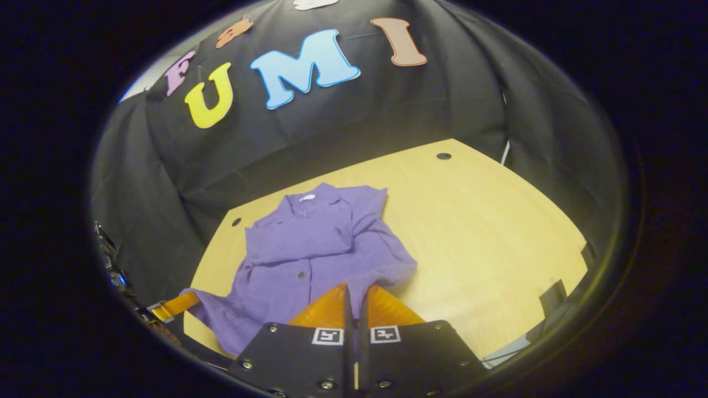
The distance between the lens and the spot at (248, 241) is 44.6 cm.
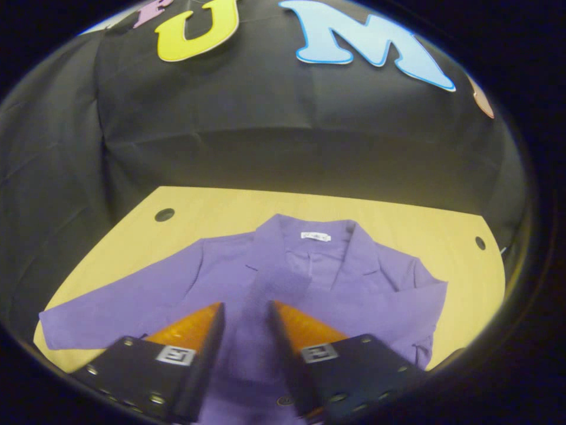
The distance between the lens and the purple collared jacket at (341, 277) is 25.7 cm.
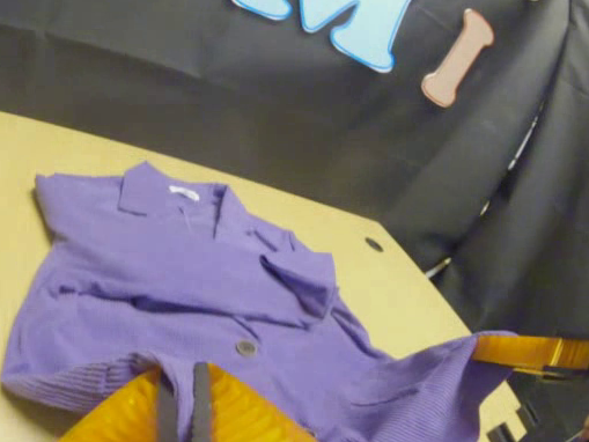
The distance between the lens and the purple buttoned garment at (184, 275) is 40.8 cm.
